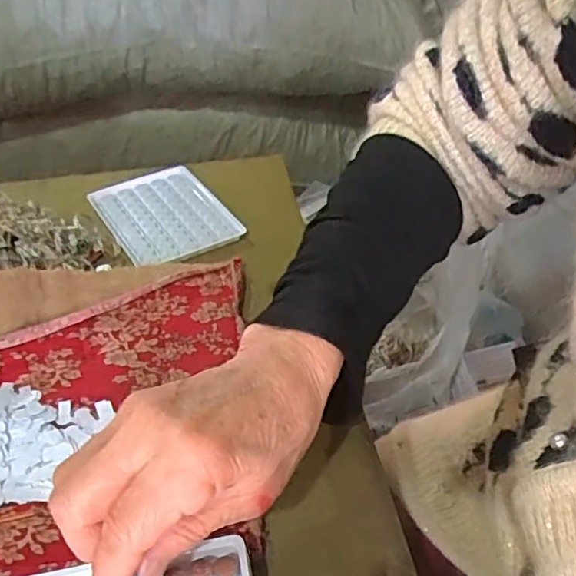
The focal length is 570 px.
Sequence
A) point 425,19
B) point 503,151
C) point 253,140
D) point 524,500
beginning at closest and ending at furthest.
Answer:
point 524,500, point 503,151, point 425,19, point 253,140

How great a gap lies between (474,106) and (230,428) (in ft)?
0.695

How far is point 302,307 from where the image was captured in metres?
0.276

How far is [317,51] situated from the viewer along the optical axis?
1.226 m

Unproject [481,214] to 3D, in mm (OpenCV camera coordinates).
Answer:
(124, -44, 372)

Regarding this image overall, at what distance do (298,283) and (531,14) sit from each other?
0.156 meters

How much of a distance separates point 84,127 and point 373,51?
0.610m

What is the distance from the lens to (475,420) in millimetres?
405

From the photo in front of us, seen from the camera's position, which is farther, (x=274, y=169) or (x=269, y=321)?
(x=274, y=169)

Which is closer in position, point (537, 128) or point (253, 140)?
point (537, 128)

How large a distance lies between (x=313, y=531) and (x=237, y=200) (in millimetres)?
368

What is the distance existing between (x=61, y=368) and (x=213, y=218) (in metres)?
0.195

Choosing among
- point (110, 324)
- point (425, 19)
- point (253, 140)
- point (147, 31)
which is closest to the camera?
point (110, 324)

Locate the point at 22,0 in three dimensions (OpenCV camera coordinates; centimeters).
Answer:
(-44.3, -46.7, 106.8)

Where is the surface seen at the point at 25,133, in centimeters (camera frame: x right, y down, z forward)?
(-52.2, -29.5, 122.2)

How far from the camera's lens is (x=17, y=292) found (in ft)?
1.214

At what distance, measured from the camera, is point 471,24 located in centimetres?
31.3

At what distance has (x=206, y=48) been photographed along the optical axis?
1.198m

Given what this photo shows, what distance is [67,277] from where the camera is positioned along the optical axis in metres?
0.393

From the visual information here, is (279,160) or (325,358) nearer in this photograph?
(325,358)

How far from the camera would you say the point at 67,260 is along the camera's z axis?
41.9 cm

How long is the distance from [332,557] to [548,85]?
246 millimetres

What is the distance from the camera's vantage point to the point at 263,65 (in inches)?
48.14
